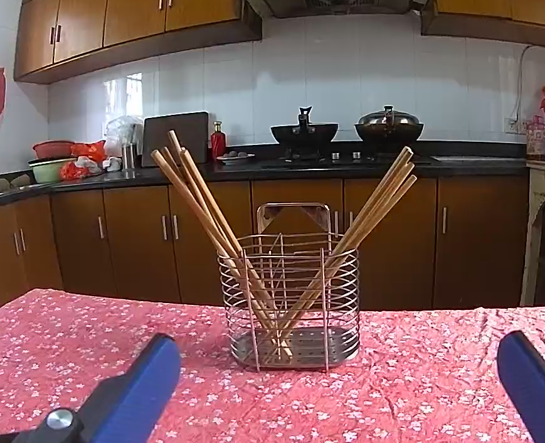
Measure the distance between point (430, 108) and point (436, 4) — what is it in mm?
599

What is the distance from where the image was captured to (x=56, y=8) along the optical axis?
6.063ft

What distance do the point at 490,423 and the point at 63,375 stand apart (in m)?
0.458

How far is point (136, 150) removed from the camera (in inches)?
87.67

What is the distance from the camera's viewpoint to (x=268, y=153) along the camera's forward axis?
209.9 centimetres

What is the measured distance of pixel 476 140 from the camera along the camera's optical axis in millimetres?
1854

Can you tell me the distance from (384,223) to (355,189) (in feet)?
0.593

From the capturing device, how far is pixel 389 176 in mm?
366

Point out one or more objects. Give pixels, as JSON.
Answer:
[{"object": "oval wire-mesh metal utensil holder", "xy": [288, 305]}]

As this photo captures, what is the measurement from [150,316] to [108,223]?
1.364m

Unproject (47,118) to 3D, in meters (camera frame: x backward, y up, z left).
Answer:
(-2.415, 0.743, 1.677)

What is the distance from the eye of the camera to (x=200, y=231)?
166.2cm

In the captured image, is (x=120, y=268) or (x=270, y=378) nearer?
(x=270, y=378)

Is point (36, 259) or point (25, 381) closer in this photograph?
point (25, 381)

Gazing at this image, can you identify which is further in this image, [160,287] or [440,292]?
[160,287]

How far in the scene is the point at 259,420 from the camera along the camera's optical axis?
317 mm

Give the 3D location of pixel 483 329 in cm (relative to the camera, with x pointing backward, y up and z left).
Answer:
(-43.2, -14.1, -26.9)

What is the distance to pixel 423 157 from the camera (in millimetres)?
1762
